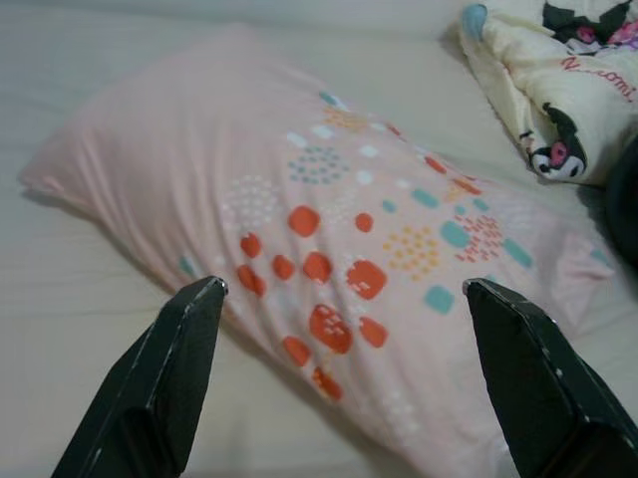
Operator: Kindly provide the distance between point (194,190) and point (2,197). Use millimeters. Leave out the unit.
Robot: 324
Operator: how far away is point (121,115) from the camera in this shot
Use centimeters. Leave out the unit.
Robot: 44.0
